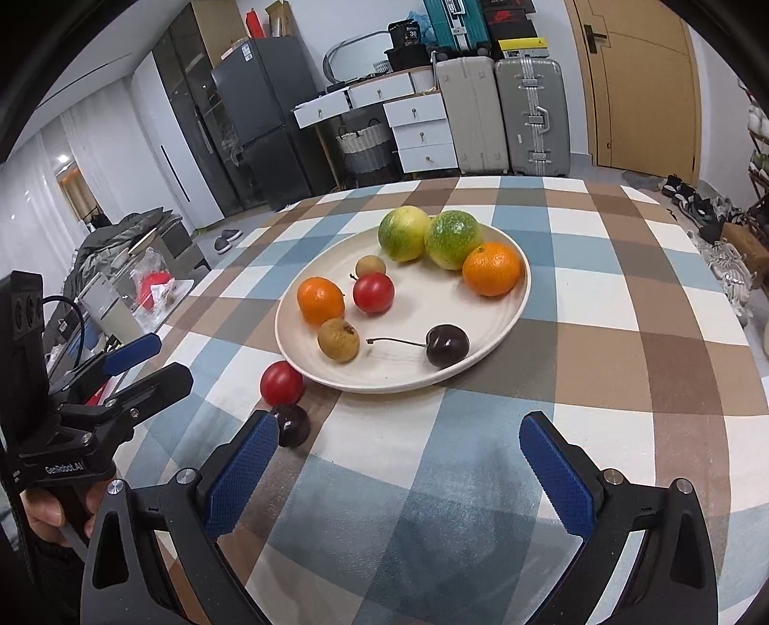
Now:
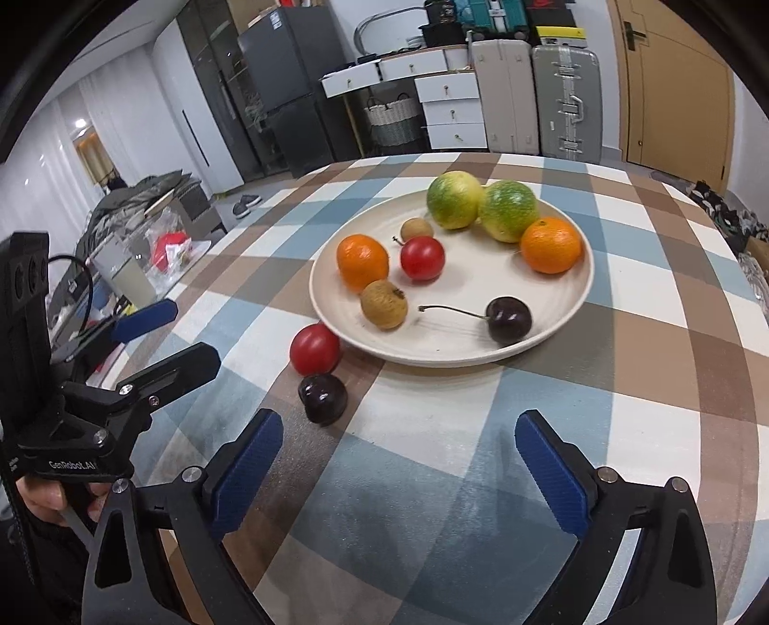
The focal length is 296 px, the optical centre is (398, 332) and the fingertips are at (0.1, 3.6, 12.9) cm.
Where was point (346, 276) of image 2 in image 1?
[306, 315]
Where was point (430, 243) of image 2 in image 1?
[379, 278]
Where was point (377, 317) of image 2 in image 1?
[331, 352]
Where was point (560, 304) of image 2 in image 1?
[500, 324]
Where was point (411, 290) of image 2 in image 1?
[365, 323]
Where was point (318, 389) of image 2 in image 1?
[283, 417]
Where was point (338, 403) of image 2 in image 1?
[301, 429]
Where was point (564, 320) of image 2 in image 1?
[497, 340]
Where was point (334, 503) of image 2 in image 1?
[303, 515]
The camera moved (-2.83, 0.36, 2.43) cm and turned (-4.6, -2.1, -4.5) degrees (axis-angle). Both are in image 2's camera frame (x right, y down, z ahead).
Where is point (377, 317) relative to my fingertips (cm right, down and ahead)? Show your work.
Same point in image 1: (331, 352)
Lens distortion: small
With the camera's turn undone = (331, 352) rotated by (4.6, 2.1, 4.5) degrees = (342, 323)
Disparity in x = 342 - 377 = -35 px
Pixels from centre = 342 - 398 = -56 px
Depth = (focal length * move right - pixels from centre * move ahead) / disparity = (296 * (-2.83) - (-56) * 2.43) / (-35) = (-837.68 - (-136.08)) / (-35) = -701.6 / (-35) = 20.0 cm
Right of the camera = (x - centre x) * depth / focal length = (377 - 398) * 20.0 / 296 = -1.4 cm
Down from the camera = (y - centre y) * depth / focal length = (317 - 332) * 20.0 / 296 = -1.0 cm
Offset = (right, down, depth) - fingertips = (-1.4, -1.0, 20.0) - (0.1, 3.6, 12.9) = (-1.5, -4.6, 7.1) cm
Between the fingers? no
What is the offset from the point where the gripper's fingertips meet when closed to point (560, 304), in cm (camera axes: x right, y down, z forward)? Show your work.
Same point in image 1: (500, 324)
Lens distortion: too large to triangulate
Depth by eye: about 18.8 cm
Right of the camera: about 11.5 cm
Down from the camera: about -2.0 cm
Offset = (right, down, depth) - fingertips = (11.5, -2.0, 18.8) - (0.1, 3.6, 12.9) = (11.4, -5.6, 5.9) cm
Between the fingers? no
